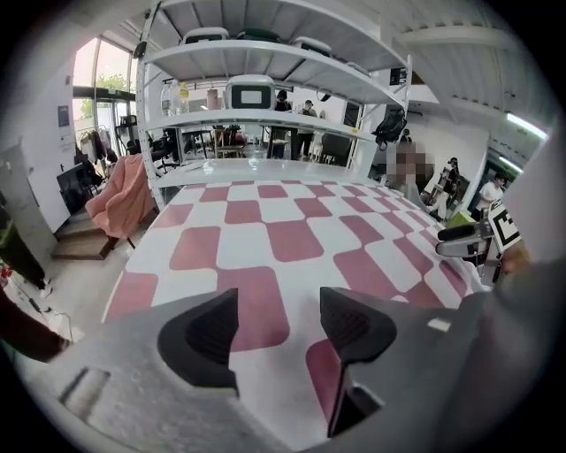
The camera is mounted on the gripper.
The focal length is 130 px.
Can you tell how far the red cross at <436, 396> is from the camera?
no red cross visible
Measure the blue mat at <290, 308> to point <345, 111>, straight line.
not in this picture
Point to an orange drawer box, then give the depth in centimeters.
not in this picture
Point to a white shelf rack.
<265, 116>
